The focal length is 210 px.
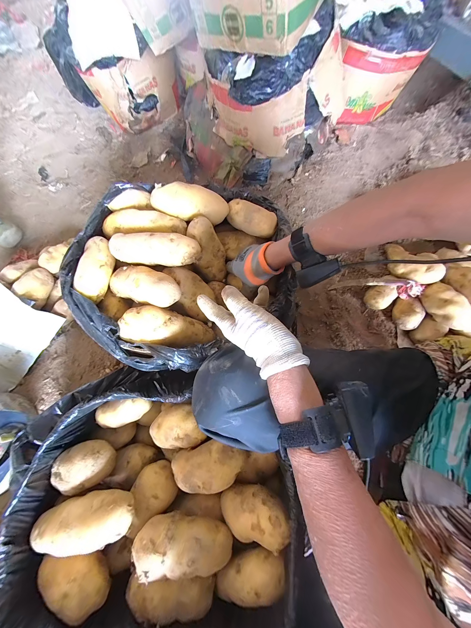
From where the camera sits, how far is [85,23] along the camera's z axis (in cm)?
90.3

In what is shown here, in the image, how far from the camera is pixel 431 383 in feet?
0.863

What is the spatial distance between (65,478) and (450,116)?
1.686 meters

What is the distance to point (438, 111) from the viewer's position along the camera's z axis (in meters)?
0.865

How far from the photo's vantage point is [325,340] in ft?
2.115

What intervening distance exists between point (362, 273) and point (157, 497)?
80.6 centimetres

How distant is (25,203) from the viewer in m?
0.908

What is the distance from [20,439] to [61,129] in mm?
1446

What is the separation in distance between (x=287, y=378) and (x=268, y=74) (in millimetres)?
782

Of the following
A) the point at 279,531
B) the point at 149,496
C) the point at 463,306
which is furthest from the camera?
the point at 463,306

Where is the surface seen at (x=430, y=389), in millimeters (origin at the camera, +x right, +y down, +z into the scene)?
(247, 96, 263)

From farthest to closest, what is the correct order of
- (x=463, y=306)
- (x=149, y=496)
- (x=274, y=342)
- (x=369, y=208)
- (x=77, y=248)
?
(x=463, y=306) > (x=77, y=248) > (x=149, y=496) > (x=369, y=208) > (x=274, y=342)

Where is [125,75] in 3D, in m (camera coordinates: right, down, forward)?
(-0.445, -0.961, 0.833)

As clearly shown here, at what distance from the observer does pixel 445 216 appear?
219 mm

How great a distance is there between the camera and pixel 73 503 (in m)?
0.342

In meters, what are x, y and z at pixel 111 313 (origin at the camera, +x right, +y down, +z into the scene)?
(-0.241, 0.000, 0.402)

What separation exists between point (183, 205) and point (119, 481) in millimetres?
582

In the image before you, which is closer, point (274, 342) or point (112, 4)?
point (274, 342)

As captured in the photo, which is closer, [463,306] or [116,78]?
[463,306]

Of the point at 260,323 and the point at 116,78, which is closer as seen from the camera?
the point at 260,323

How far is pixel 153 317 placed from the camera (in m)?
0.362

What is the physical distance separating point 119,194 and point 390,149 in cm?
108.1

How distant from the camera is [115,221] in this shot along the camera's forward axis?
437mm
